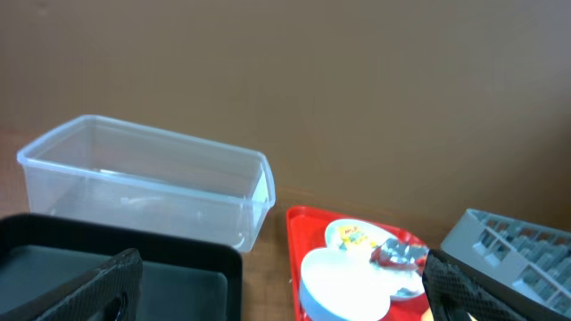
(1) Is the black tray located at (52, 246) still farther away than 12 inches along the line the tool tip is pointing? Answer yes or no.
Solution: No.
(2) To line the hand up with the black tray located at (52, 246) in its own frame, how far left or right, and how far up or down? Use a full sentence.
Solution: In gripper coordinates, pointing the fingers straight at the black tray located at (52, 246) calls for a shift of 10.8 inches left and 6.6 inches down.
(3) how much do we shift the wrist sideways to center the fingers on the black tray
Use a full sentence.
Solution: The lateral shift required before the jaws line up with the black tray is 10.8 inches left.
